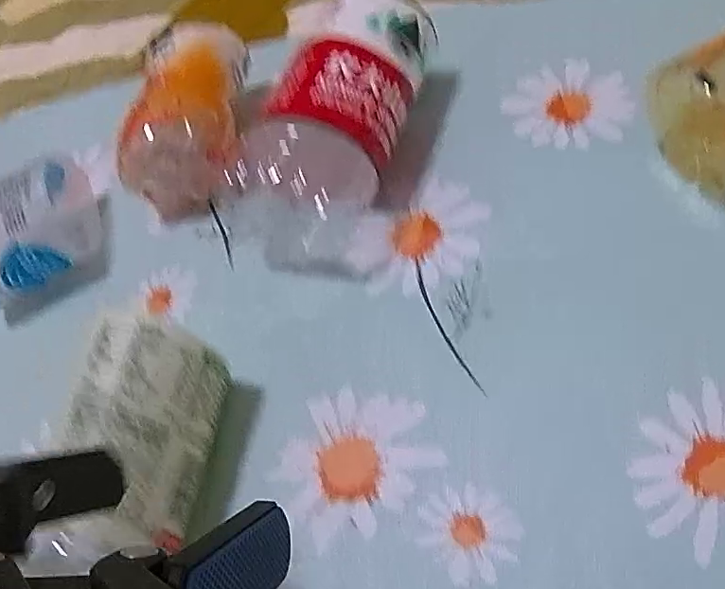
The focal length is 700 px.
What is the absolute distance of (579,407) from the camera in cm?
23.9

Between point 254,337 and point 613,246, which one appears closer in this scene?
point 613,246

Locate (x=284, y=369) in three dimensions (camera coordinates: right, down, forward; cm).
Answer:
(-3.2, 3.0, 28.9)

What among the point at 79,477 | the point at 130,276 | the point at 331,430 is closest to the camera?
the point at 79,477

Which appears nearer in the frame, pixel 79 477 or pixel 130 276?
pixel 79 477

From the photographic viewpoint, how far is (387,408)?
0.265 m

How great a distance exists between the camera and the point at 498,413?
0.249 metres

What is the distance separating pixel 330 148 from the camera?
27.2cm

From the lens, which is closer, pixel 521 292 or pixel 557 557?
pixel 557 557

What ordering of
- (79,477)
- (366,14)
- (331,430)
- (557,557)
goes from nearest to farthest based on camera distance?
(79,477) < (557,557) < (331,430) < (366,14)

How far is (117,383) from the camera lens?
237mm

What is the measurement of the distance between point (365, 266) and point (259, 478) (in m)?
0.098

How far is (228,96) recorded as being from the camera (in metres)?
0.338

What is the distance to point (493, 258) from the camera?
0.281 m

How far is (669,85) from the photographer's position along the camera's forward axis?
0.798 feet

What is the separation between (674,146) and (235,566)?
237 millimetres

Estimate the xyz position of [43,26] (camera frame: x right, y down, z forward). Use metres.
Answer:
(-0.474, -0.384, 0.893)

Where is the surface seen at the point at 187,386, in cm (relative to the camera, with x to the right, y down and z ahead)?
(-6.5, 3.2, 25.3)

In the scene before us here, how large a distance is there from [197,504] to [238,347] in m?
0.069

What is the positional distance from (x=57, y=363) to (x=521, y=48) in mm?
280

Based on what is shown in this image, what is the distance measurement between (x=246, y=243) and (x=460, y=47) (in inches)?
5.73

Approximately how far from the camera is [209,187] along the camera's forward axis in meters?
0.335

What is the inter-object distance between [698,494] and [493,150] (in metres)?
0.173
